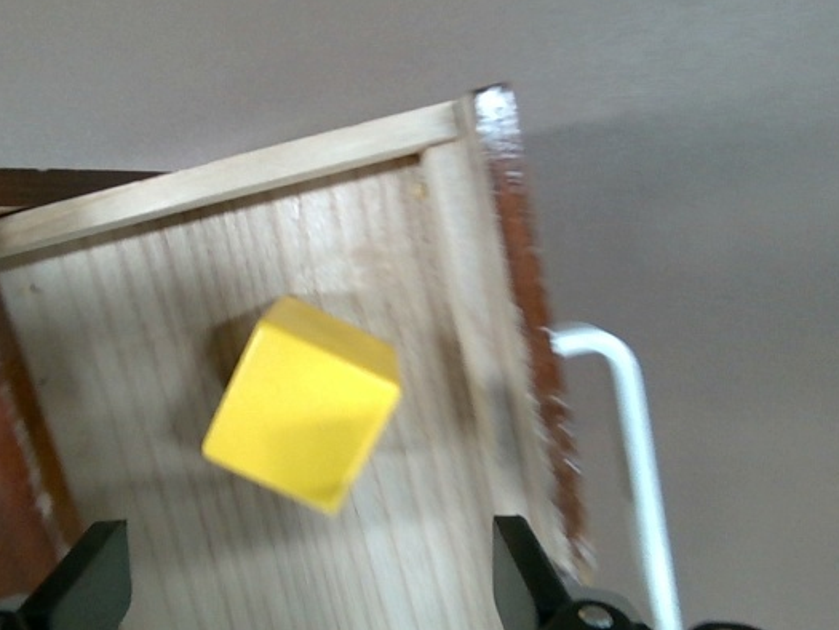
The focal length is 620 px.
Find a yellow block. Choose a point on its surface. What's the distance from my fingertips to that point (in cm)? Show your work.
Where the fingertips would meet: pixel (311, 530), depth ~ 16.4 cm
Yellow block: pixel (304, 402), depth ~ 17.6 cm
Ahead = object depth - fingertip depth = 17.6 - 16.4 = 1.2 cm
Right of the fingertips ~ -0.3 cm
Down from the fingertips ~ -3.2 cm
Total distance = sqrt(ahead**2 + right**2 + down**2) = sqrt(1.2**2 + (-0.3)**2 + (-3.2)**2) = 3.4 cm
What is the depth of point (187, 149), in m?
0.342
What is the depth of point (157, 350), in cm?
21.1
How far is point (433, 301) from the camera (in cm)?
21.1
